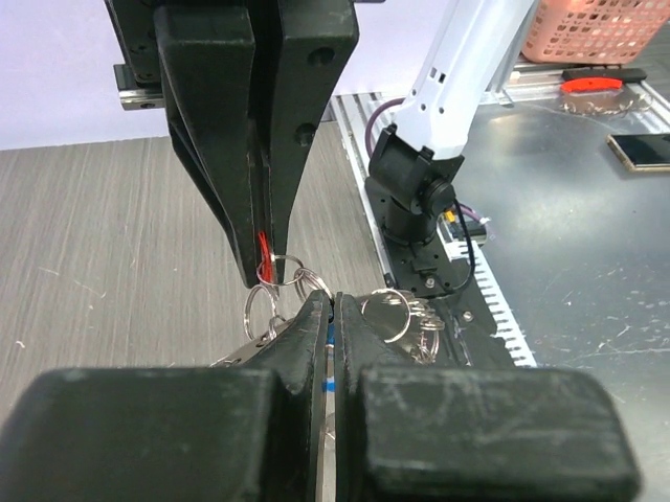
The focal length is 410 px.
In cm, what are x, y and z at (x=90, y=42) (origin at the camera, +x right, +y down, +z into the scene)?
(-34.0, -29.3, 56.3)

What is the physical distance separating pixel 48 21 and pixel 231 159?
0.589m

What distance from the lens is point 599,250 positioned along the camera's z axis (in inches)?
20.34

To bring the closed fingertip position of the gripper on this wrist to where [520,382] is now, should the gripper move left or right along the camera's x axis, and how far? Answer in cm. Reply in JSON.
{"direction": "right", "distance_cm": 1.8}

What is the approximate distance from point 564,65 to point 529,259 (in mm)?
518

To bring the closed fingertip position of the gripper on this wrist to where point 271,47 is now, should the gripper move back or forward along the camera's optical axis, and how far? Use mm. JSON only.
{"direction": "back", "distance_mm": 39}

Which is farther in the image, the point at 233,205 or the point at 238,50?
the point at 233,205

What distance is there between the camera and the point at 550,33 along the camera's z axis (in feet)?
2.434

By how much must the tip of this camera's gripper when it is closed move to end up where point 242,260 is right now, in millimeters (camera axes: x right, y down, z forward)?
(-37, -14, 22)

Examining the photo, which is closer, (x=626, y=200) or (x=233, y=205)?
(x=233, y=205)

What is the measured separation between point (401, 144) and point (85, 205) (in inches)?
16.72

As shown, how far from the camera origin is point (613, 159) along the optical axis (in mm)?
626

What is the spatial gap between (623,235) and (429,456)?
2.052 feet

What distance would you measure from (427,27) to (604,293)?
1.542 feet

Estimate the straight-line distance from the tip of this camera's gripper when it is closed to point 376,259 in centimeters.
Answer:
35.7

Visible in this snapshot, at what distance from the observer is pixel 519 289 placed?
1.570ft

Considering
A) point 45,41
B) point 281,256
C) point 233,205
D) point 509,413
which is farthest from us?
point 45,41

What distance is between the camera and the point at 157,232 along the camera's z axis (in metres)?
0.518

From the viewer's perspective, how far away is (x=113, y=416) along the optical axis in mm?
32

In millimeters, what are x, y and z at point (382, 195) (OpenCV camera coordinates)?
(64, -78, 553)

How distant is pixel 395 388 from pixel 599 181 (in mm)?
688

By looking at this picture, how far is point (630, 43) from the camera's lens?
30.12 inches

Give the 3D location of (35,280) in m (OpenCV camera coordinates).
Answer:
(-0.348, 0.032, 0.470)

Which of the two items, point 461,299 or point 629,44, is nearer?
point 461,299

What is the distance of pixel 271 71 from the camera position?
0.116m

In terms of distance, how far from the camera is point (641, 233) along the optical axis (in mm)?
536

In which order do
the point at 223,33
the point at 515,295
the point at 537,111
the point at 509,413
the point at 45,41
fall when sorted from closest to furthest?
the point at 509,413, the point at 223,33, the point at 515,295, the point at 45,41, the point at 537,111
